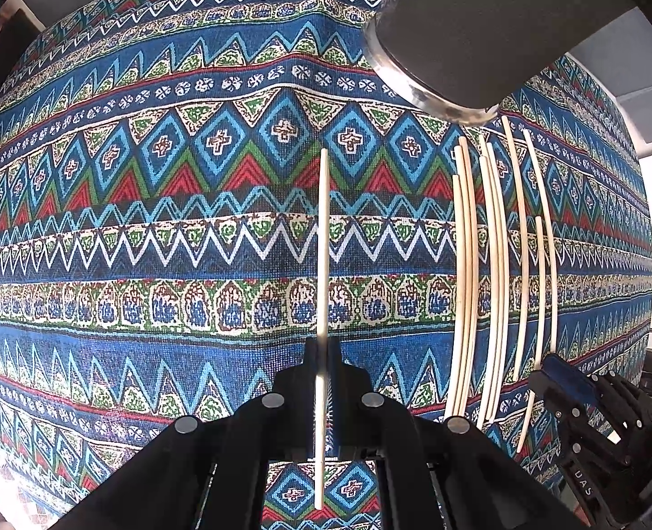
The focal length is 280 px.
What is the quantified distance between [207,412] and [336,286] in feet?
0.322

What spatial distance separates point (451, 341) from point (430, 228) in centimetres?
6.7

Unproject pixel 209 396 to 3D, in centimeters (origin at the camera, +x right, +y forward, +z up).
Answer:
(-6.1, 12.6, -6.9)

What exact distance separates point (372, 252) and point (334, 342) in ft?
0.172

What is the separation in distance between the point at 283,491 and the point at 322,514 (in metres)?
0.038

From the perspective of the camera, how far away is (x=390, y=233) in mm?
144

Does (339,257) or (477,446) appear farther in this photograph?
(339,257)

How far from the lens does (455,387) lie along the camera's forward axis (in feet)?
0.480

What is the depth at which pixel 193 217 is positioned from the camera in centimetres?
12.8

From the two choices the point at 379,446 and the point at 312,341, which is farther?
the point at 312,341

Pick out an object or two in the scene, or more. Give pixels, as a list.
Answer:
- single pale chopstick [324, 235]
- dark cup [478, 36]

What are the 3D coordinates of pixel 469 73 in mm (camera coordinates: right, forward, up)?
(80, 113, 108)

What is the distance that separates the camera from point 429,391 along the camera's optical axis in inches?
5.72

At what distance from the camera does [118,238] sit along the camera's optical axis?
122 mm

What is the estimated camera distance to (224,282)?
0.424ft

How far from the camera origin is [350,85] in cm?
14.5

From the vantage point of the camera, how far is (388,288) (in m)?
0.143

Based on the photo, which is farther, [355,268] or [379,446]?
[355,268]
